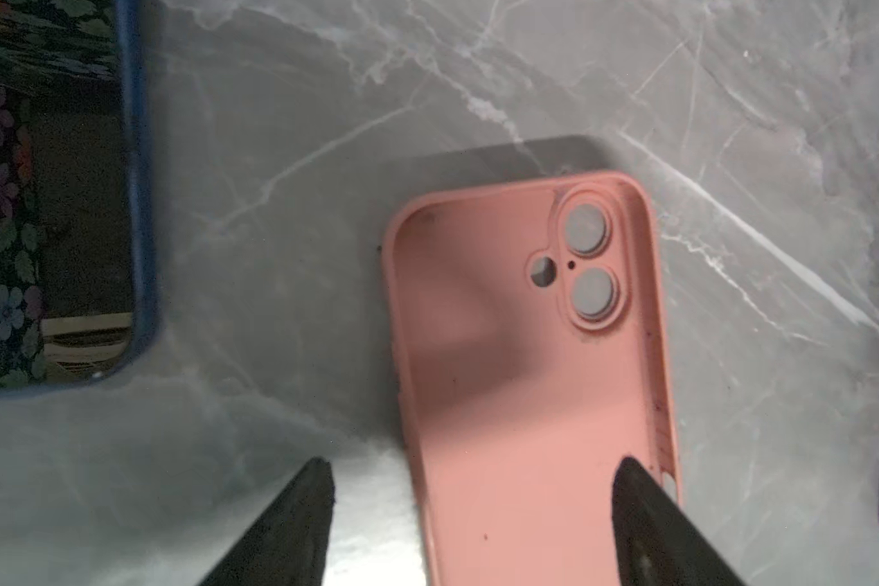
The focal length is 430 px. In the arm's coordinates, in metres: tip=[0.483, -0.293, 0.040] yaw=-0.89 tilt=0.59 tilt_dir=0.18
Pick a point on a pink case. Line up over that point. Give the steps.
Pink case: pixel (525, 381)
Spot straight below the gripper: (456, 460)
Gap right in the image ≈ 0.017 m
Gap up in the image ≈ 0.017 m
Image right, in the arm's axes = (cos(yaw), sin(yaw)) = (cos(-0.89), sin(-0.89)) = (0.629, -0.777)
Image up, in the arm's axes = (-sin(yaw), cos(yaw)) = (0.777, 0.629)
Move = gap right * image right + gap up * image up = 0.017 * (0.629, -0.777) + 0.017 * (0.777, 0.629) = (0.024, -0.003) m
Target = tip + move = (0.483, -0.293) + (0.024, -0.003) = (0.507, -0.296) m
Length of the move = sqrt(0.024^2 + (-0.003)^2) = 0.024 m
Lined up before the move (within 0.02 m)? 0.024 >= 0.02, so no
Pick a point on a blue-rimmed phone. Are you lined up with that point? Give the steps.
Blue-rimmed phone: pixel (4, 128)
Spot straight below the gripper: (456, 460)
Gap right in the image ≈ -0.087 m
Gap up in the image ≈ 0.069 m
Image right, in the arm's axes = (cos(yaw), sin(yaw)) = (cos(-0.89), sin(-0.89)) = (0.629, -0.777)
Image up, in the arm's axes = (-sin(yaw), cos(yaw)) = (0.777, 0.629)
Move = gap right * image right + gap up * image up = -0.087 * (0.629, -0.777) + 0.069 * (0.777, 0.629) = (-0.001, 0.111) m
Target = tip + move = (0.483, -0.293) + (-0.001, 0.111) = (0.482, -0.182) m
Length of the move = sqrt((-0.001)^2 + 0.111^2) = 0.111 m
Lined up (within 0.02 m)? 0.111 >= 0.02, so no
